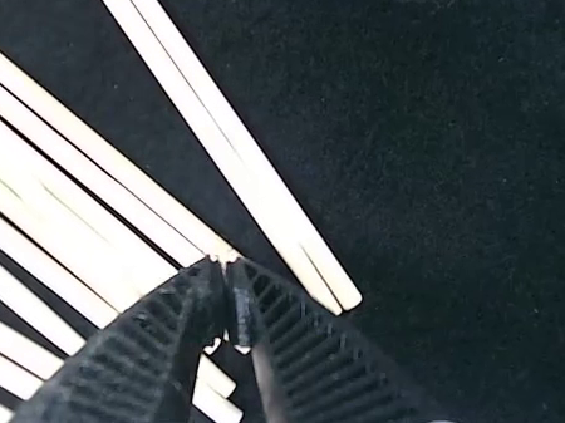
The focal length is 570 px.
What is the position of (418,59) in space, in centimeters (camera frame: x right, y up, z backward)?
(3.7, 4.1, -15.5)

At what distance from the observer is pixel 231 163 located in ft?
0.489

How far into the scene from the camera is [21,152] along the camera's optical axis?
143 mm

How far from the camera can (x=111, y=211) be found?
146mm

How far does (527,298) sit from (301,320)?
0.077 m

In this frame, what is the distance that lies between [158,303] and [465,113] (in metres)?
0.096

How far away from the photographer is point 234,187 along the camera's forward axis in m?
0.149

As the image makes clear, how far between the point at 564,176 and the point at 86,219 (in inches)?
5.05

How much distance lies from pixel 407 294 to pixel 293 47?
0.073 m

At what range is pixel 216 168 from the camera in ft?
0.488

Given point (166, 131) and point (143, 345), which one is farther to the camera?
point (166, 131)

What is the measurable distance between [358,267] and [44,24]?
103 millimetres

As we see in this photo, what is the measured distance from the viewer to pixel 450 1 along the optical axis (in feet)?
0.513

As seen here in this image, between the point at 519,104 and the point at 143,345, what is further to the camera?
the point at 519,104

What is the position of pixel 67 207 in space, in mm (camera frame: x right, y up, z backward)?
(-55, 1, -144)

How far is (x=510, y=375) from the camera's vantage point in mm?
156

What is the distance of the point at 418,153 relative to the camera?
0.154m

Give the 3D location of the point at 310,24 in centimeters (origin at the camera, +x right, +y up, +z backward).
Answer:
(0.8, 5.0, -15.2)

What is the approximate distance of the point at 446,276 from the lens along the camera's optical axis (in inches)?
6.08

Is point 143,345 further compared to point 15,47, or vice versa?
point 15,47

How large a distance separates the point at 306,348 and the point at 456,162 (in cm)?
7.7
